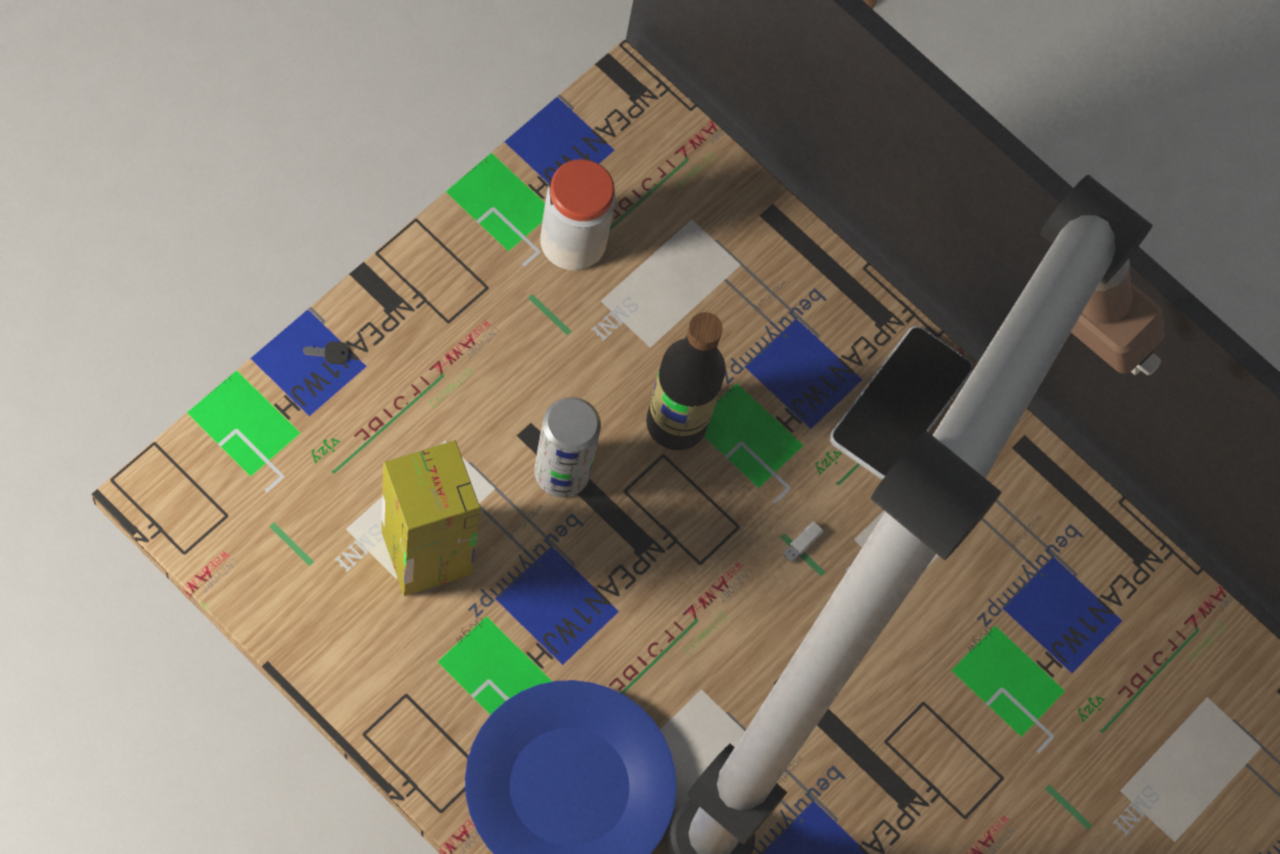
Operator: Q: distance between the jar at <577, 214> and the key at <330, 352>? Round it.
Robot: About 0.3 m.
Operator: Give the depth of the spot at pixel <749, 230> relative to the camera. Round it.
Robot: About 2.7 m.
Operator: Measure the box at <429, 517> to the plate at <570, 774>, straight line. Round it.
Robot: About 0.3 m.
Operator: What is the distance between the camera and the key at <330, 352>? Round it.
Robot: About 2.6 m.
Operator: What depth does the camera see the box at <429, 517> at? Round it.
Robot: About 2.3 m.
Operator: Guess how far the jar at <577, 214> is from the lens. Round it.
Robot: About 2.5 m.
